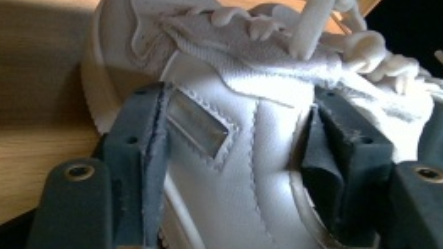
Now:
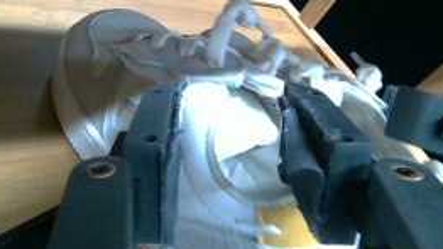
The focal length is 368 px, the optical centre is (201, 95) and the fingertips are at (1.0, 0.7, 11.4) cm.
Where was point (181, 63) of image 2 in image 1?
[253, 49]
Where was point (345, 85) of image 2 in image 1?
[433, 88]
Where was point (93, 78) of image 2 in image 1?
[135, 58]
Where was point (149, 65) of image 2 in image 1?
[209, 47]
